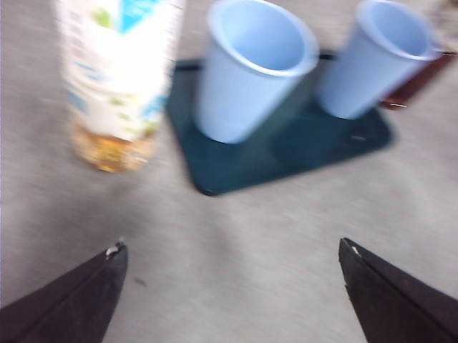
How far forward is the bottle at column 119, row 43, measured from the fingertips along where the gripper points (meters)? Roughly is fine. 0.08 m
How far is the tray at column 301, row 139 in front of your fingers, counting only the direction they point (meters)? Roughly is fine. 0.24 m
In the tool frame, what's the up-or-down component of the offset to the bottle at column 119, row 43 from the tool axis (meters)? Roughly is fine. 0.07 m up
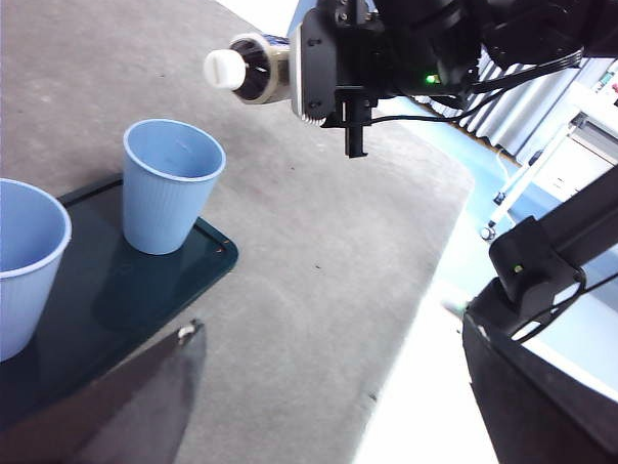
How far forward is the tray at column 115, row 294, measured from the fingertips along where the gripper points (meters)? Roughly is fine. 0.25 m
